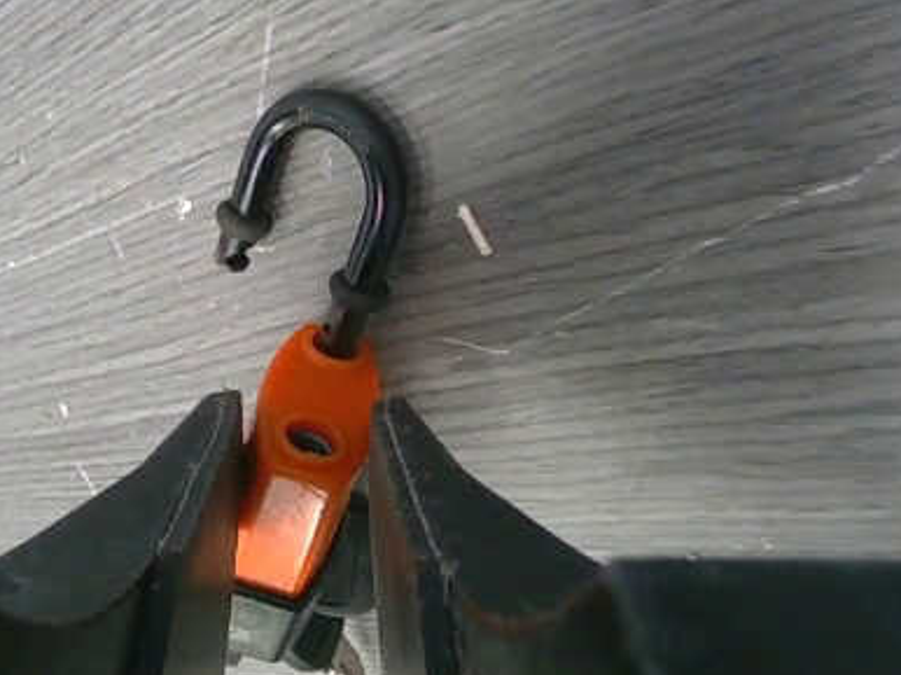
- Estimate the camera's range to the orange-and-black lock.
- About 14.9 cm.
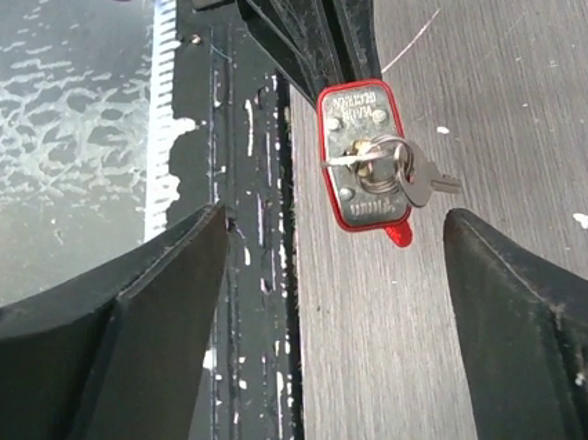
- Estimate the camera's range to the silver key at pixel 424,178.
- About 12.1 cm.
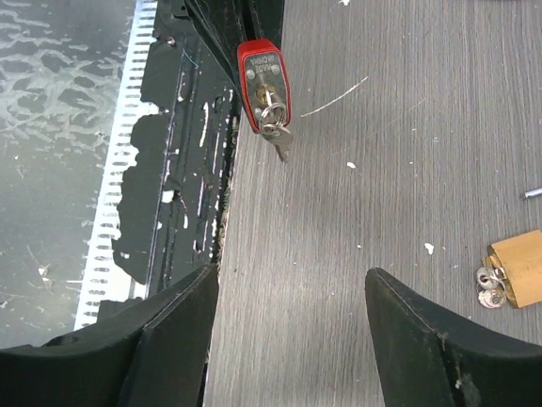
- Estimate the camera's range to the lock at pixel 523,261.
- About 30.6 cm.
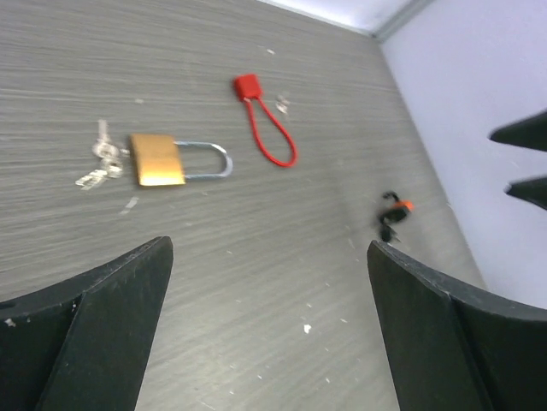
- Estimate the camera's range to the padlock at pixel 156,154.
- About 33.8 cm.
